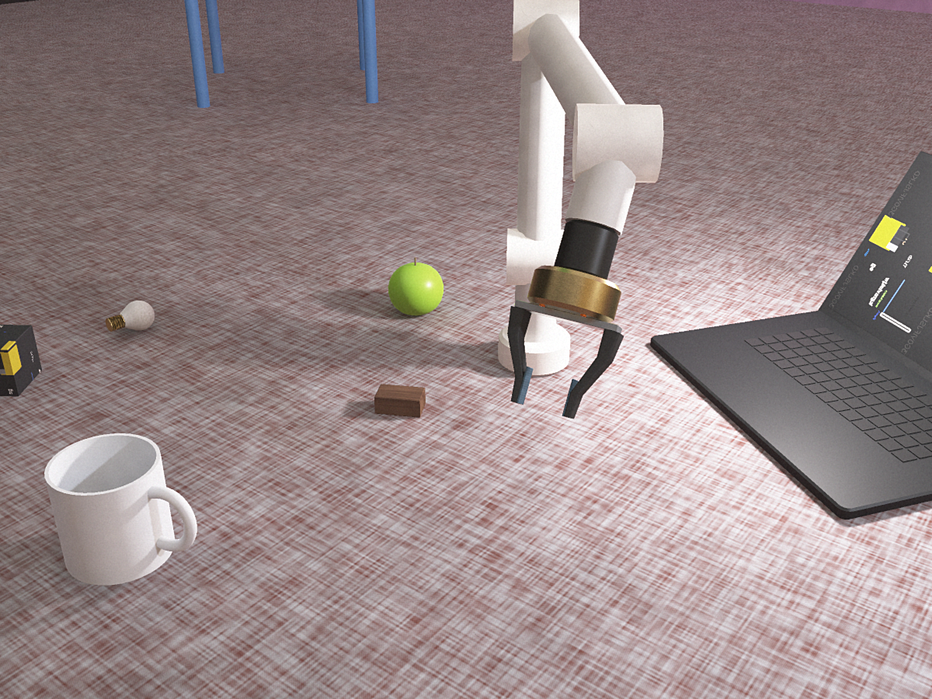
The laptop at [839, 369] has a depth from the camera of 41.4 inches.
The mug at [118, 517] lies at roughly 28.8 inches from the camera.
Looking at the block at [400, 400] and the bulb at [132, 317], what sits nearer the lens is the block.
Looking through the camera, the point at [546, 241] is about 39.6 inches away.
